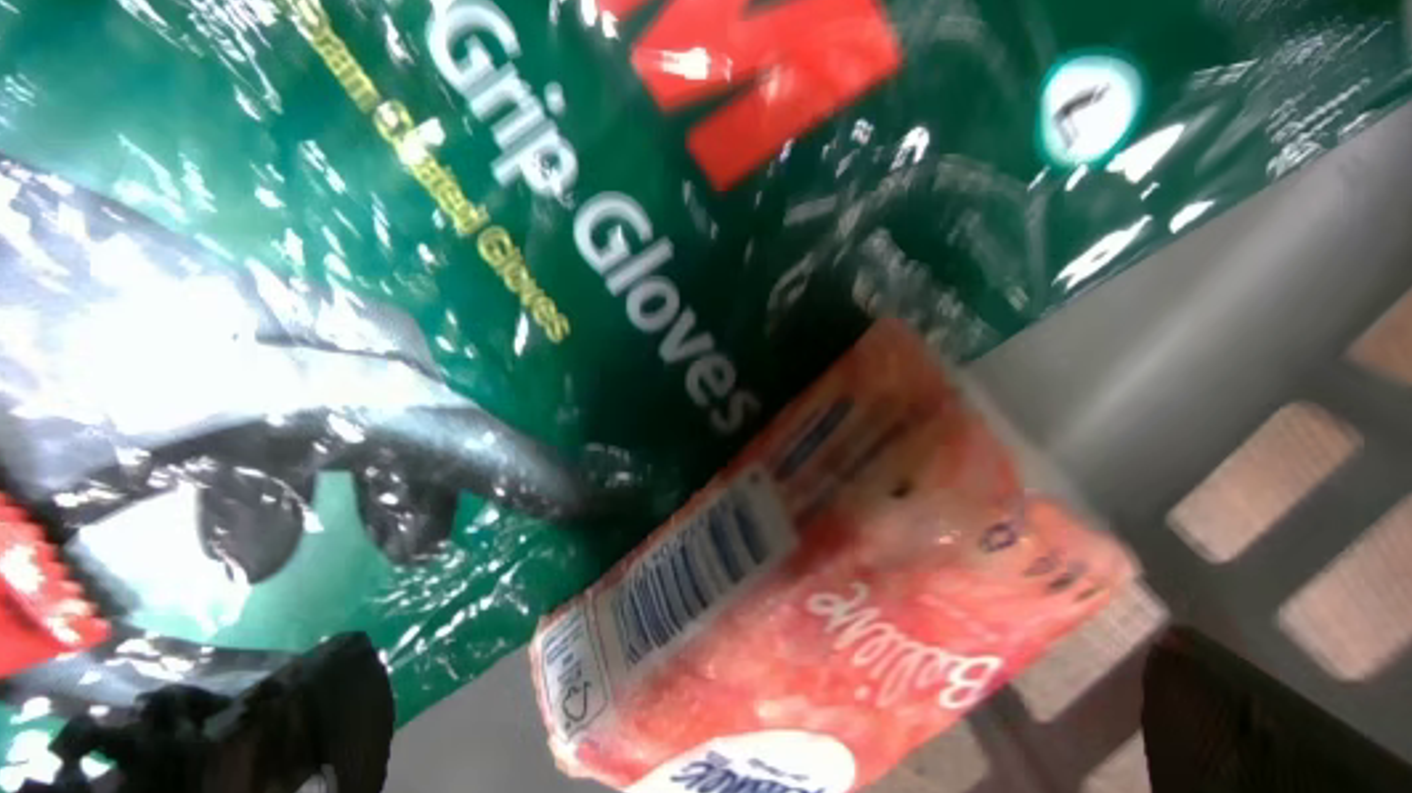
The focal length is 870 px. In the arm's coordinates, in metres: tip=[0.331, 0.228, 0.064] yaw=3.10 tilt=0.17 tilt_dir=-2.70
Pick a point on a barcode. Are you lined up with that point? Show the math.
Barcode: pixel (731, 539)
Spot straight below the gripper: (752, 622)
Gap right in the picture ~ -0.001 m
Gap up in the picture ~ 0.006 m
Picture right, in the arm's axes = (cos(yaw), sin(yaw)) = (cos(3.10), sin(3.10)) = (-0.999, 0.042)
Picture up, in the arm's axes = (-sin(yaw), cos(yaw)) = (-0.042, -0.999)
Move = gap right * picture right + gap up * picture up = -0.001 * (-0.999, 0.042) + 0.006 * (-0.042, -0.999) = (0.001, -0.006) m
Goal = tip + move = (0.331, 0.228) + (0.001, -0.006) = (0.332, 0.222) m
Length of the move = sqrt(0.001**2 + (-0.006)**2) = 0.006 m
Lined up (within 0.02 m)? 0.006 < 0.02, so yes
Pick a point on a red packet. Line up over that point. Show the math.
Red packet: pixel (871, 571)
Spot straight below the gripper: (752, 622)
Gap right in the picture ~ 0.014 m
Gap up in the picture ~ 0.008 m
Picture right, in the arm's axes = (cos(yaw), sin(yaw)) = (cos(3.10), sin(3.10)) = (-0.999, 0.042)
Picture up, in the arm's axes = (-sin(yaw), cos(yaw)) = (-0.042, -0.999)
Move = gap right * picture right + gap up * picture up = 0.014 * (-0.999, 0.042) + 0.008 * (-0.042, -0.999) = (-0.014, -0.007) m
Goal = tip + move = (0.331, 0.228) + (-0.014, -0.007) = (0.317, 0.221) m
Length of the move = sqrt((-0.014)**2 + (-0.007)**2) = 0.016 m
Lined up before moving (within 0.02 m)? 0.016 < 0.02, so yes
